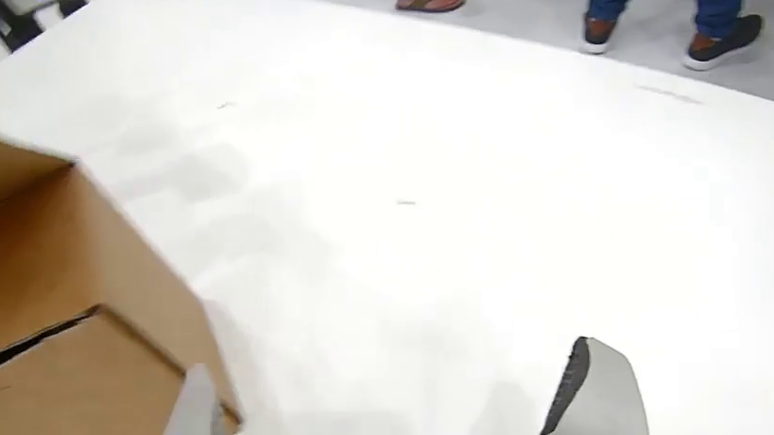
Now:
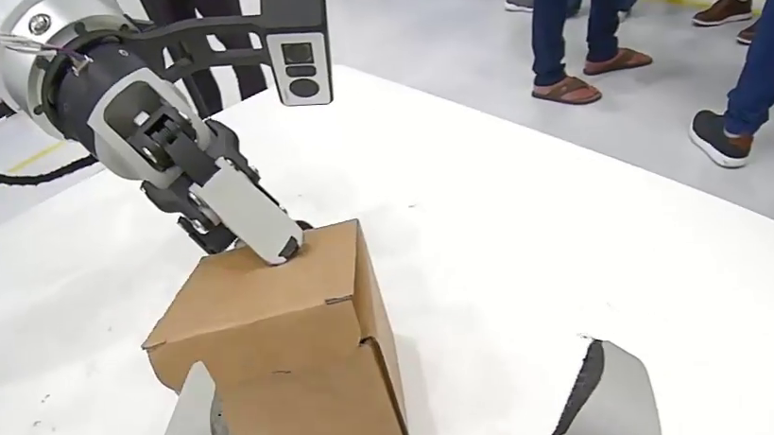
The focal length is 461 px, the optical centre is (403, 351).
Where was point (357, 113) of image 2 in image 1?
[158, 21]
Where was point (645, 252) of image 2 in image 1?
[458, 104]
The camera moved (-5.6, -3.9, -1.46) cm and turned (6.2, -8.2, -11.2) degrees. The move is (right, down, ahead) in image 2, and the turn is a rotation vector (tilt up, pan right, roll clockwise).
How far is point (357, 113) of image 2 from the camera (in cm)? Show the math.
Match in image 1: (158, 21)
Lens distortion: too large to triangulate
Estimated depth ≈ 48.7 cm
